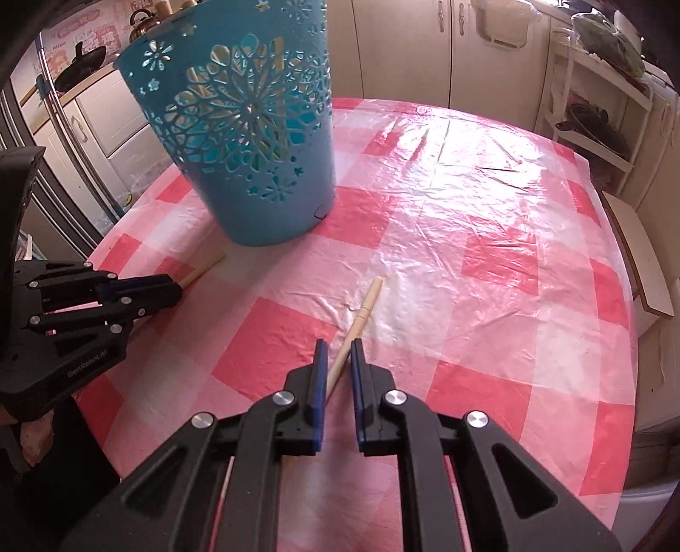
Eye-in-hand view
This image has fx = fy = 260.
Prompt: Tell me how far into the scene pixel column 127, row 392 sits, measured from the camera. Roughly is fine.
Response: 12 cm or so.

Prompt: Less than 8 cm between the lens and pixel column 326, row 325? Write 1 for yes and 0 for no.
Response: 0

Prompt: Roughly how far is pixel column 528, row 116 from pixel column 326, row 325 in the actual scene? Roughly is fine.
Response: roughly 112 cm

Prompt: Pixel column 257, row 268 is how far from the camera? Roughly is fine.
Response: About 17 cm.

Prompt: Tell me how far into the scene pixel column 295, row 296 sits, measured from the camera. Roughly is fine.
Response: 15 cm, roughly.

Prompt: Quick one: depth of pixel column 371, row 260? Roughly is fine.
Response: I'd estimate 16 cm.

